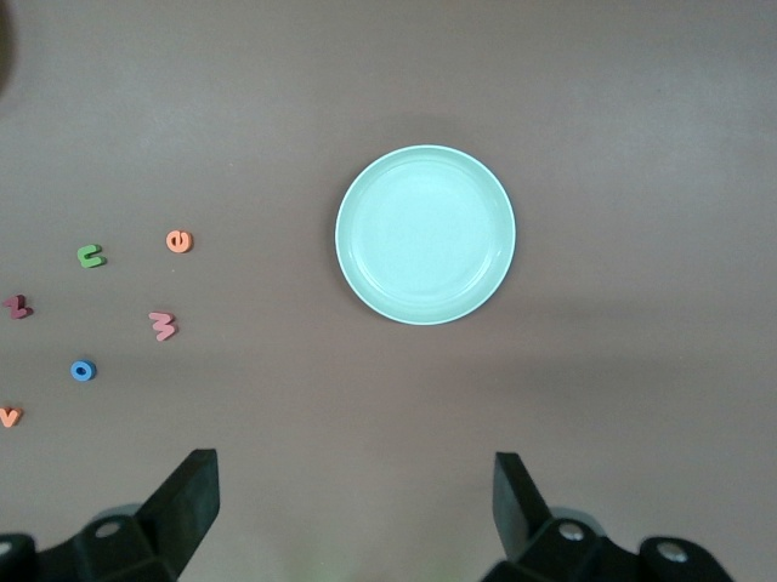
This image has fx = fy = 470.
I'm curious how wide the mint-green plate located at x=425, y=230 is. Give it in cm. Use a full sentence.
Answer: The width across the mint-green plate located at x=425, y=230 works out to 19.8 cm.
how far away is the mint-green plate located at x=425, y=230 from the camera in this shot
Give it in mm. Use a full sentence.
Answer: The mint-green plate located at x=425, y=230 appears at a camera distance of 535 mm.
